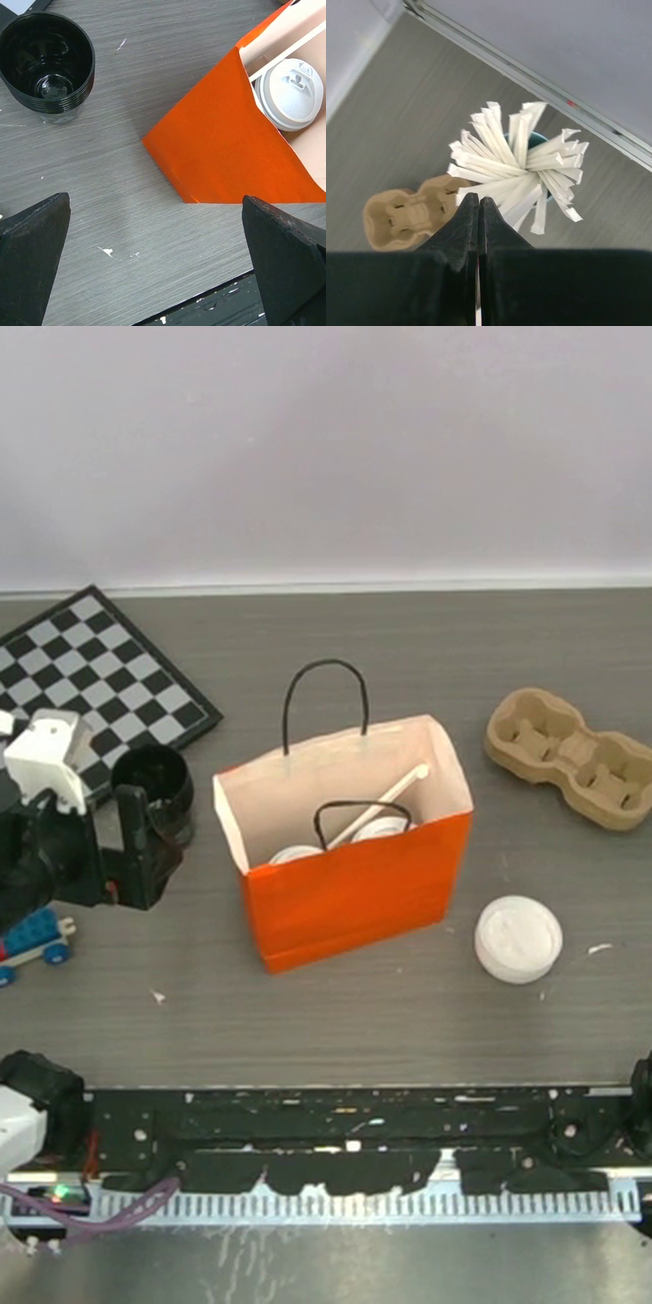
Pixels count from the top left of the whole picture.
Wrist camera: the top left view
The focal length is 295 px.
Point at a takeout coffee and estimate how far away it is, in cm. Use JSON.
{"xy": [288, 93], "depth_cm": 34.6}
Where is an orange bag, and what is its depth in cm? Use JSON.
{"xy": [225, 146], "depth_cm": 23.2}
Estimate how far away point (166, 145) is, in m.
0.343
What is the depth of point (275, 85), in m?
0.342
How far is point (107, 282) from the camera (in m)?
0.377
